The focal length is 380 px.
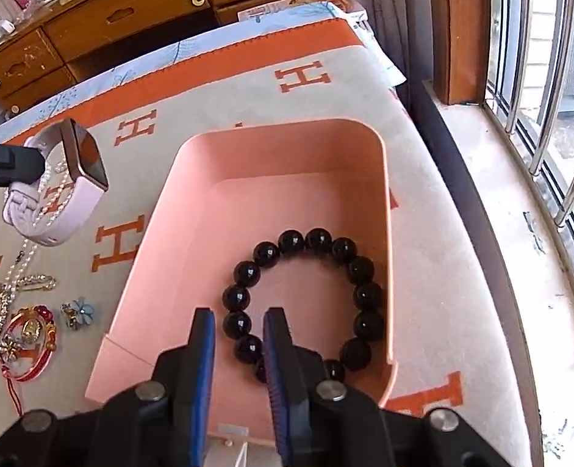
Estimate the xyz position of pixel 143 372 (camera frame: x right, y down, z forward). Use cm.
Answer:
(-7.5, 7.5, 18.0)

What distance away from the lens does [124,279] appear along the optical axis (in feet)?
0.781

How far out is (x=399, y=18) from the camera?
2.700 feet

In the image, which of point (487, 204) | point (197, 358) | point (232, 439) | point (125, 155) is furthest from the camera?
point (487, 204)

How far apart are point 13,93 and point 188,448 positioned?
1.344 meters

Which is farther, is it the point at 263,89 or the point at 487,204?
the point at 487,204

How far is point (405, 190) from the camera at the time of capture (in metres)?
0.228

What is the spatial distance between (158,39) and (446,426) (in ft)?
3.575

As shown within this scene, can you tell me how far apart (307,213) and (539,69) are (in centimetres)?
82.7

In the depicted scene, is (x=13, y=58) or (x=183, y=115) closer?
(x=183, y=115)

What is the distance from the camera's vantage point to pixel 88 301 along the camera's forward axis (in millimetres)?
233

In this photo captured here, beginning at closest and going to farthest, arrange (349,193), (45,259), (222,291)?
(222,291)
(349,193)
(45,259)

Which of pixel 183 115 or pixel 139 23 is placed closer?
pixel 183 115

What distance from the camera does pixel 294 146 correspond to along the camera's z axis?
0.765 ft

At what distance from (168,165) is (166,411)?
0.837 ft

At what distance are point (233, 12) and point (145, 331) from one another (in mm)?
903

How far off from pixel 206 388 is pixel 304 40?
379 millimetres

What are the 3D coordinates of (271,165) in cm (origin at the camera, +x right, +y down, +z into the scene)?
(-1.0, -4.6, 25.0)

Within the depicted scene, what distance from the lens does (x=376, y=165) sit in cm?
20.3

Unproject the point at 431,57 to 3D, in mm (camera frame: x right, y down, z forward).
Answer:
(358, -411, 775)

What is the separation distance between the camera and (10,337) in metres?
0.227

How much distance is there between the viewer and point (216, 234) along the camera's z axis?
0.238m

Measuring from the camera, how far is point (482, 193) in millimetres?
626
